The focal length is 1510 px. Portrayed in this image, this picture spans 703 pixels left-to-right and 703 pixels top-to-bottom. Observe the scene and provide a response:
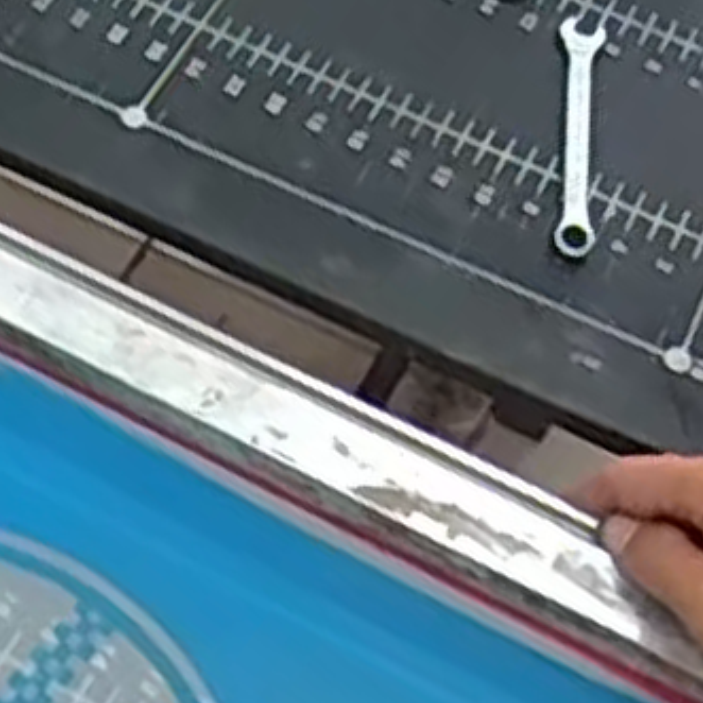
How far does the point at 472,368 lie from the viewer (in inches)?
23.80

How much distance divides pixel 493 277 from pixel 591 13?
0.15m

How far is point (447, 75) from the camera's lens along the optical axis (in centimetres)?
67.7

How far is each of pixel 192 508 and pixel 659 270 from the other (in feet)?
0.72

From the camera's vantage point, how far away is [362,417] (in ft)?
1.82

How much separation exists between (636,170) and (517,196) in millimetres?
55

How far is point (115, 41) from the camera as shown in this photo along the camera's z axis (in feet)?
2.20

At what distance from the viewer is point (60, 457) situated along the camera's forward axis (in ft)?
1.86

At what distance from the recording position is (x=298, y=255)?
0.62 metres

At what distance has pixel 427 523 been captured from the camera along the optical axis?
0.54 m

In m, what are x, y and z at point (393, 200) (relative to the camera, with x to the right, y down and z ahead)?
(0.018, -0.065, 0.642)

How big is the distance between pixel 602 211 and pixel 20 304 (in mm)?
247

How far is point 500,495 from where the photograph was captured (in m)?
0.55

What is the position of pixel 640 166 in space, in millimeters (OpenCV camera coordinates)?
(126, -81, 657)

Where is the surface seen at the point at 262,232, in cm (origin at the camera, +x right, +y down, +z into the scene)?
(-3.7, -5.0, 62.4)

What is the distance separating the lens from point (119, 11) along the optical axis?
0.68m

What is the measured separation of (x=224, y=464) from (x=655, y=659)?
0.547ft

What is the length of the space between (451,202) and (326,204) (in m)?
0.06
